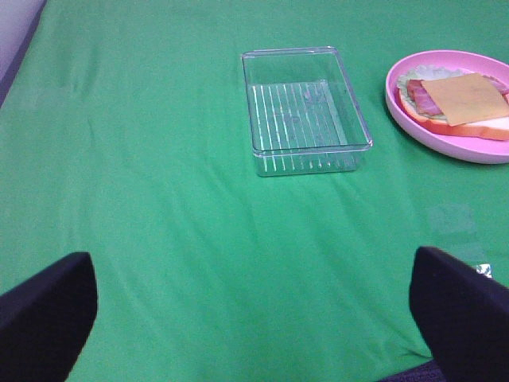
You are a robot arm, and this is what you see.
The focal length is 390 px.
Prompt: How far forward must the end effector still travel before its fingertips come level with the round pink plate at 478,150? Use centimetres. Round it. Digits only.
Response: 33

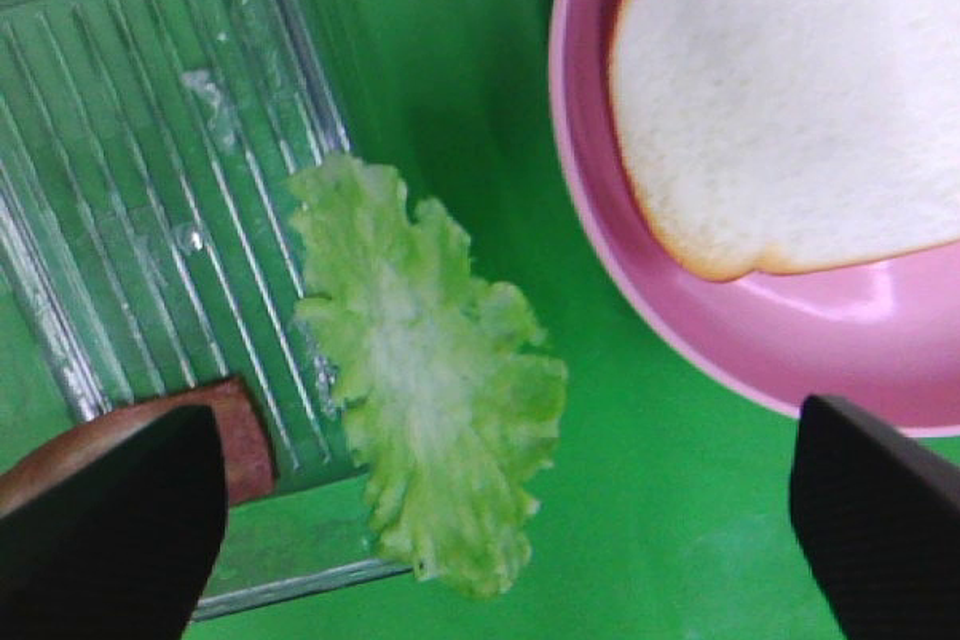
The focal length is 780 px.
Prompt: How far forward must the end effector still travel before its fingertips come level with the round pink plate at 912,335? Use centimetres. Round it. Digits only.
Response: 12

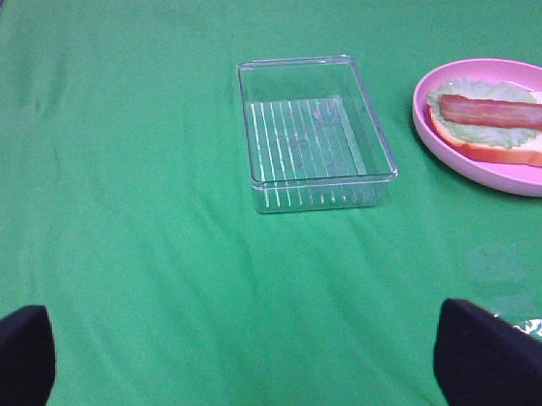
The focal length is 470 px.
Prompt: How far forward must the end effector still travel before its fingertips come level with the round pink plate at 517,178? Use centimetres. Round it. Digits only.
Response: 33

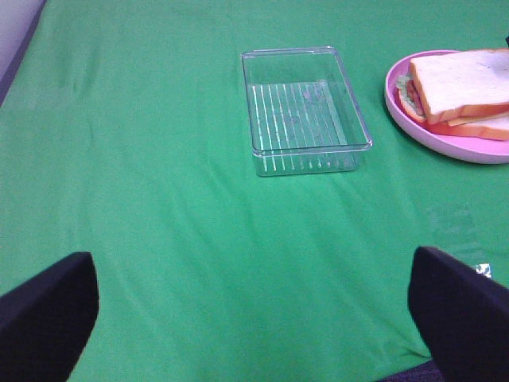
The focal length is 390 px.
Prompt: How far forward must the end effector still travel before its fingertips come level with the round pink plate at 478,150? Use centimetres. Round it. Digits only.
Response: 33

